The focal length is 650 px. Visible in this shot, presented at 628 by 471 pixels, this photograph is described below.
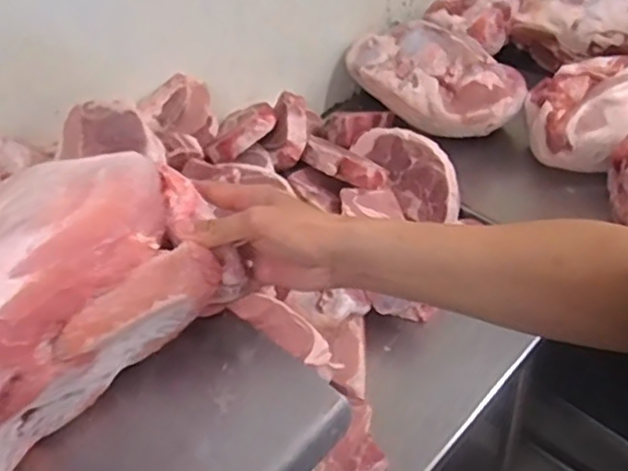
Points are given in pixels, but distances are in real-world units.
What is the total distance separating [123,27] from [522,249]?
732 millimetres

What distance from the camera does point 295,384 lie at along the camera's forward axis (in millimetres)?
517

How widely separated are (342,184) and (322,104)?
379 mm

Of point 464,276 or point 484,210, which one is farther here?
point 484,210

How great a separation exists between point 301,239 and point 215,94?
731mm

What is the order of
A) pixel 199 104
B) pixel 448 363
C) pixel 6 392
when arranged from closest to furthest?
pixel 6 392 → pixel 448 363 → pixel 199 104

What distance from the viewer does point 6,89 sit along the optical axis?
0.897m

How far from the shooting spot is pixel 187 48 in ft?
3.584

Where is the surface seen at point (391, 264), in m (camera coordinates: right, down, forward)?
(0.059, 0.022, 0.494)

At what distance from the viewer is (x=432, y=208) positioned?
3.676 feet

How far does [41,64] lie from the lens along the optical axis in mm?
910

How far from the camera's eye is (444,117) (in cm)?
116.7

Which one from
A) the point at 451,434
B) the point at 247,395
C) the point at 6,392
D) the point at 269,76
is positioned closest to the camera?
the point at 6,392

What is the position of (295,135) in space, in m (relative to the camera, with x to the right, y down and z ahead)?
(-0.030, -0.170, 1.107)

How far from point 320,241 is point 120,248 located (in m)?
0.142

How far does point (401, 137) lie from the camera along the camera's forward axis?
1.158 m

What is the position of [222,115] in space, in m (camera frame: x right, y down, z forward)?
(-0.163, -0.216, 1.189)

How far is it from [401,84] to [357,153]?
153 mm

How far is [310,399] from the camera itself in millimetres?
511

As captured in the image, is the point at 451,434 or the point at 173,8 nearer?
the point at 451,434

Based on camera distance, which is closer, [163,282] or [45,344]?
[45,344]

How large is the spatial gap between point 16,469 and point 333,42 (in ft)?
3.411

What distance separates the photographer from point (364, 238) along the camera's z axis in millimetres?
498
